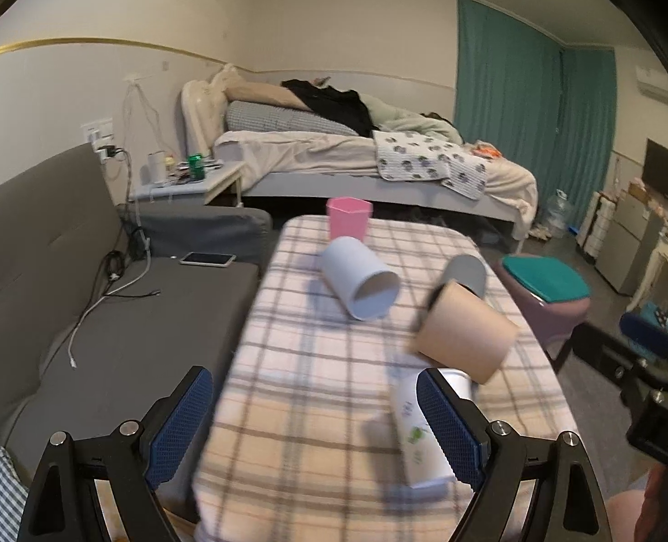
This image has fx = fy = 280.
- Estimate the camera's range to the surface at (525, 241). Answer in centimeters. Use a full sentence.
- From the viewpoint of this photo, the surface at (525, 241) is 194.0 cm away.
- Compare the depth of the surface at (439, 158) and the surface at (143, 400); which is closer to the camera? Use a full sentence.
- The nearer to the camera, of the surface at (439, 158) and the surface at (143, 400), is the surface at (143, 400).
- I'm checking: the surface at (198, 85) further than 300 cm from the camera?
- Nope
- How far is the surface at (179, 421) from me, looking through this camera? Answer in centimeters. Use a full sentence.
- As far as I can tell, the surface at (179, 421) is 7.0 cm from the camera.
